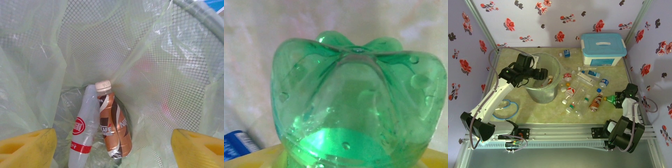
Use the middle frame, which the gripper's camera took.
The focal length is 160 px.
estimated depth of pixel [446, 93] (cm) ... 9.6
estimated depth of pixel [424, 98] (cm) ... 9.9
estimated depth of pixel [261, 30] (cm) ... 14.4
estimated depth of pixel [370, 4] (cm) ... 10.1
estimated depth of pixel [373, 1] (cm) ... 9.9
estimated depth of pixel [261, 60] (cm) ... 15.5
